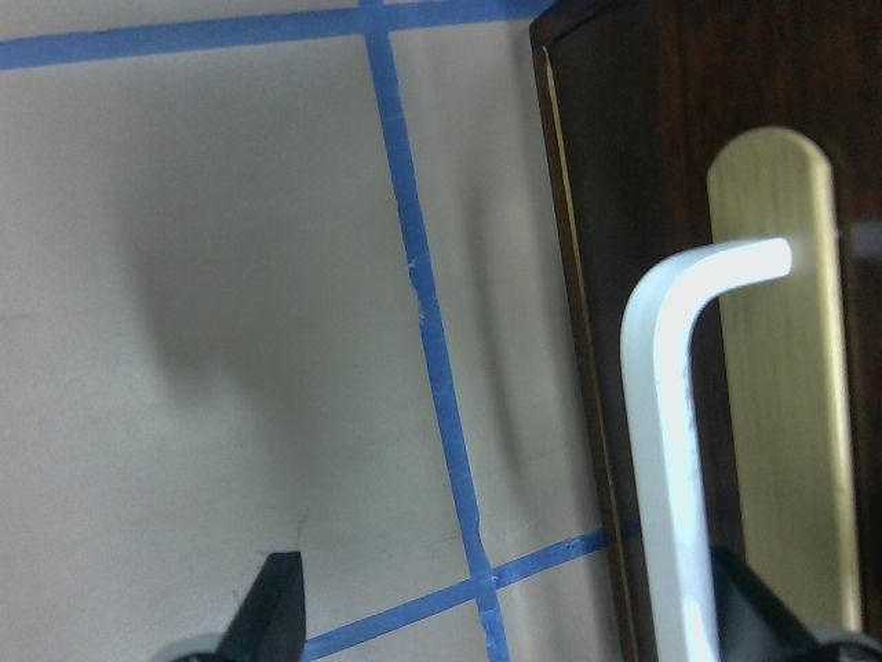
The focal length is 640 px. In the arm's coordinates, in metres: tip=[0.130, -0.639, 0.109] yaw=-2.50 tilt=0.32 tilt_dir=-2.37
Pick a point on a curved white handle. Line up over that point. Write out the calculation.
Curved white handle: at (669, 297)
Spot straight below the gripper: (393, 453)
Error right in the picture ≈ 0.030 m
Error up in the picture ≈ 0.066 m
Picture right, in the arm's axes = (cos(yaw), sin(yaw)) = (cos(-2.50), sin(-2.50)) = (-0.801, -0.598)
Picture up, in the arm's axes = (-sin(yaw), cos(yaw)) = (0.598, -0.801)
Move = error right · picture right + error up · picture up = 0.030 · (-0.801, -0.598) + 0.066 · (0.598, -0.801) = (0.015, -0.071) m
New position = tip + move = (0.130, -0.639) + (0.015, -0.071) = (0.145, -0.710) m
Distance to move = √(0.015² + (-0.071)²) = 0.073 m
Lined up to begin with (within 0.02 m)? 0.073 ≥ 0.02, so no
